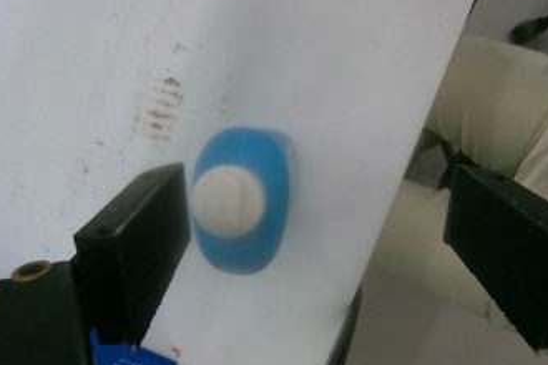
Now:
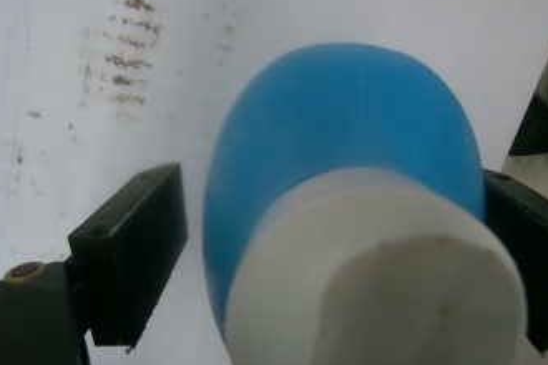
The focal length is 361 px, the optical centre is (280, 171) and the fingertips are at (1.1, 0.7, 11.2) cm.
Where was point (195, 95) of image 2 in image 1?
[200, 137]
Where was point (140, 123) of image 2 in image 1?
[165, 153]
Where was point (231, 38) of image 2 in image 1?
[225, 105]
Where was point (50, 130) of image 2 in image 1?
[108, 153]
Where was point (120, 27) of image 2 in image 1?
[159, 94]
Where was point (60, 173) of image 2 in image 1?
[110, 181]
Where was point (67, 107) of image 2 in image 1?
[120, 139]
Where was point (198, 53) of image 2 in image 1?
[205, 112]
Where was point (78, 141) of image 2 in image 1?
[125, 161]
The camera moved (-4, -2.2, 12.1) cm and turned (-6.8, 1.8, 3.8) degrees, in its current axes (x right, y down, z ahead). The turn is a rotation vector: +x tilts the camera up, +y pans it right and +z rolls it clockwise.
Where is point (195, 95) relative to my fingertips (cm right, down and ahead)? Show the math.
Match in image 1: (200, 137)
Lens distortion: small
With the camera's turn undone = (200, 137) rotated by (6.8, -1.8, -3.8) degrees = (183, 99)
Parallax in x = 183 - 195 = -12 px
Pixels from centre = 183 - 280 = -97 px
Depth = (focal length * move right - pixels from centre * move ahead) / parallax = (361 * (-4) - (-97) * 12.1) / (-12) = (-1444 - (-1173.7)) / (-12) = -270.3 / (-12) = 22.5 cm
Right of the camera = (x - centre x) * depth / focal length = (195 - 280) * 22.5 / 361 = -5.3 cm
Down from the camera = (y - centre y) * depth / focal length = (95 - 171) * 22.5 / 361 = -4.7 cm
Offset = (right, down, depth) - fingertips = (-5.3, -4.7, 22.5) - (1.1, 0.7, 11.2) = (-6.4, -5.4, 11.3) cm
Between the fingers? no
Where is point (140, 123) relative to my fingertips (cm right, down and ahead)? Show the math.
Match in image 1: (165, 153)
Lens distortion: small
With the camera's turn undone = (165, 153) rotated by (6.8, -1.8, -3.8) degrees = (149, 117)
Parallax in x = 149 - 140 = 9 px, too small to triangulate
Depth by eye: about 22.0 cm
Right of the camera = (x - centre x) * depth / focal length = (140 - 280) * 22.0 / 361 = -8.5 cm
Down from the camera = (y - centre y) * depth / focal length = (123 - 171) * 22.0 / 361 = -2.9 cm
Offset = (right, down, depth) - fingertips = (-8.5, -2.9, 22.0) - (1.1, 0.7, 11.2) = (-9.6, -3.6, 10.8) cm
Between the fingers? no
